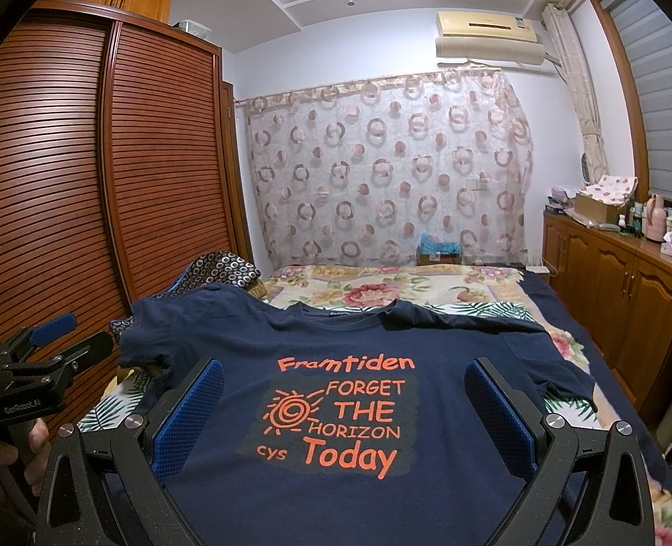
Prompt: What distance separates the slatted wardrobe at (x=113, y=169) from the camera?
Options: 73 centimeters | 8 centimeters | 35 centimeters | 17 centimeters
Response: 73 centimeters

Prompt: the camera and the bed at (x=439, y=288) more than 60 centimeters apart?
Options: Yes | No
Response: Yes

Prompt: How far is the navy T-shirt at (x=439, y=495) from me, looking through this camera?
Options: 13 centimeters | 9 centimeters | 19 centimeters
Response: 19 centimeters

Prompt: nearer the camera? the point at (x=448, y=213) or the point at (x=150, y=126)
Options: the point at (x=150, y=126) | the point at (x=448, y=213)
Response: the point at (x=150, y=126)

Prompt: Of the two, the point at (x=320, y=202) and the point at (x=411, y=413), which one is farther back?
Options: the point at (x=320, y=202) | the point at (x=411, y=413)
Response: the point at (x=320, y=202)

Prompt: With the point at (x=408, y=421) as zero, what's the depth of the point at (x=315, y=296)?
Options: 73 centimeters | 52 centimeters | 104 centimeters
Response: 104 centimeters

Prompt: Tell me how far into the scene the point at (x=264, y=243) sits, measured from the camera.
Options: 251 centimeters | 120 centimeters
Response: 251 centimeters

